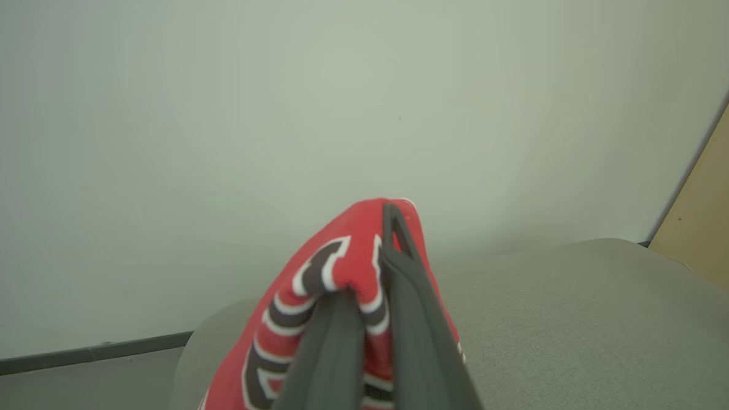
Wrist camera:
The point at (85,298) sits deeper in the scene than the point at (536,285), by 10.1 cm.
Of the two, the point at (640,391) and the point at (351,83), the one nearest the camera is the point at (640,391).
Of the point at (200,266) and the point at (561,92), the camera is farther from the point at (561,92).
In camera coordinates, the point at (411,37) has a depth of 64.1 cm.
